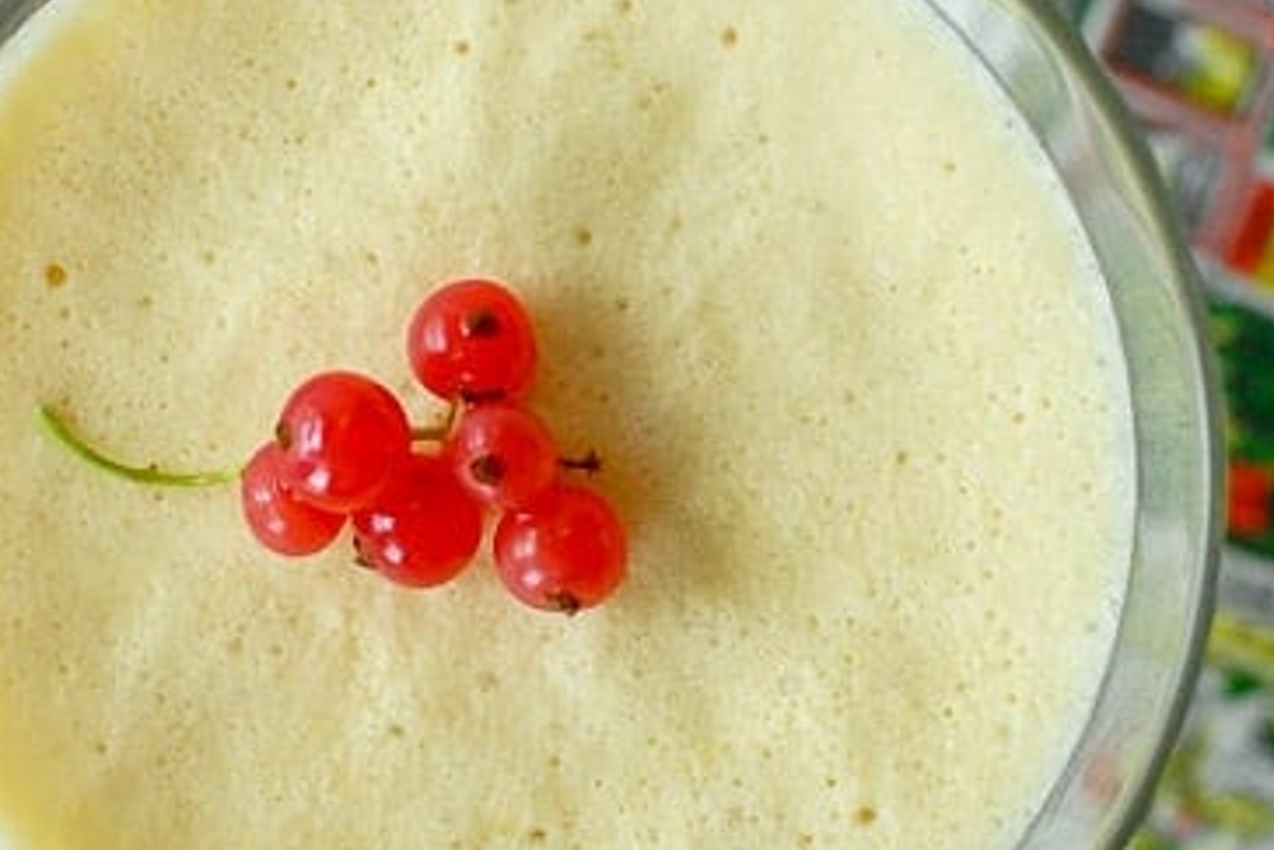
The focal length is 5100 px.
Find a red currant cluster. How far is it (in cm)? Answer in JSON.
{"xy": [439, 466], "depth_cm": 31.8}
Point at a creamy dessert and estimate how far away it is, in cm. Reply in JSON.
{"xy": [687, 351], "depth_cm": 33.0}
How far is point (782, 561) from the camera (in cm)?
33.1
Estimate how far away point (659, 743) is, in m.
0.33
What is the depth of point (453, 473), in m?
0.32
